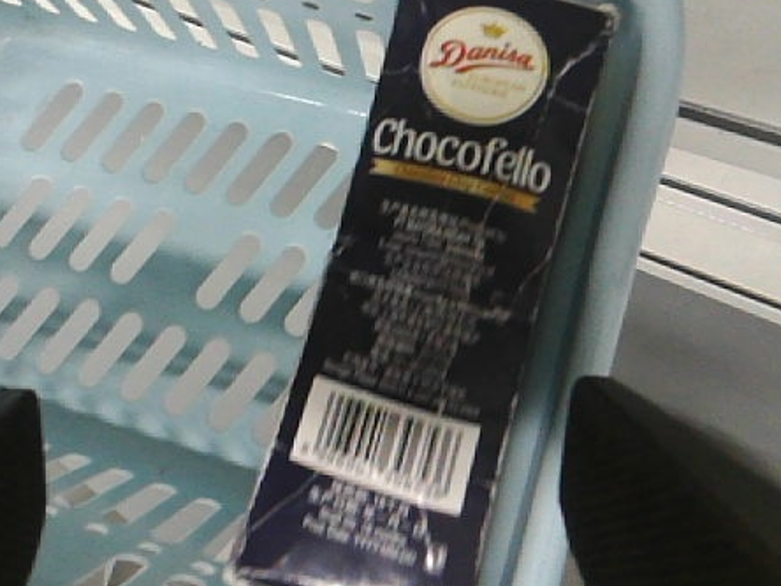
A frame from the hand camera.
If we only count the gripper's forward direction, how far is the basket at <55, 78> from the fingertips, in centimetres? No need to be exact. 25 cm
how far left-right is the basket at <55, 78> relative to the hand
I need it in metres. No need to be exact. Left: 0.10 m
